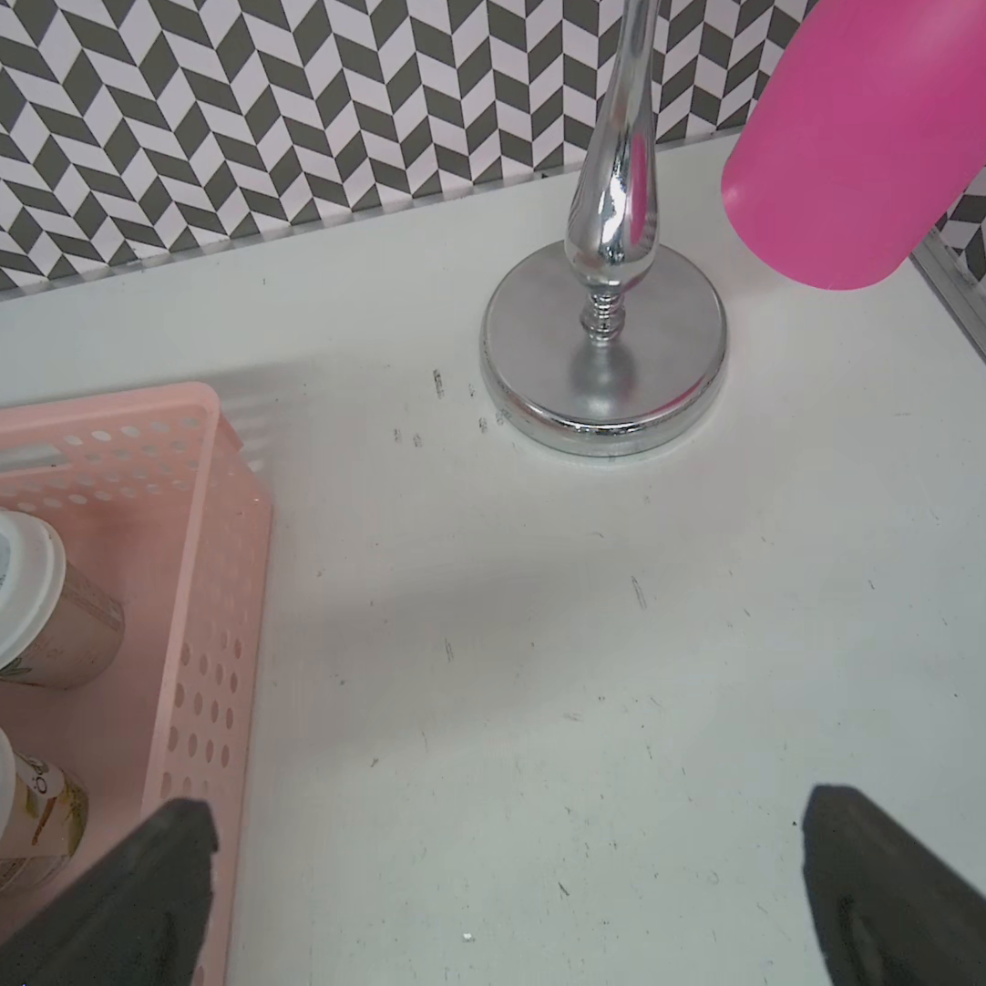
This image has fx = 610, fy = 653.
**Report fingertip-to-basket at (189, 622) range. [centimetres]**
18.6

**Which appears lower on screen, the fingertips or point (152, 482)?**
The fingertips

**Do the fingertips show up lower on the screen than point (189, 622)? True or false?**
True

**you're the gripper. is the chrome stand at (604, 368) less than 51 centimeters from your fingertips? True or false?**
True

